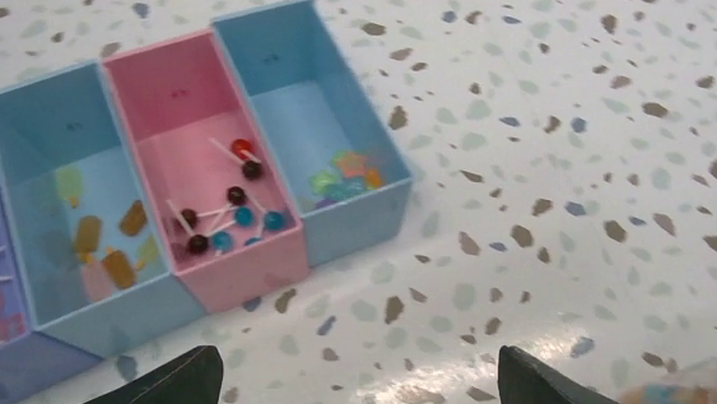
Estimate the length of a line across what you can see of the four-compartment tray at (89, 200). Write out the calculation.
True span ≈ 17.7 cm
Edge pixels: (92, 62), (200, 316)
Span in pixels = √((200 − 92)² + (316 − 62)²) = 276 px
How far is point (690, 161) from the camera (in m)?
0.395
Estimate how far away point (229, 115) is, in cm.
39.1
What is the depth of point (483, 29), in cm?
44.5
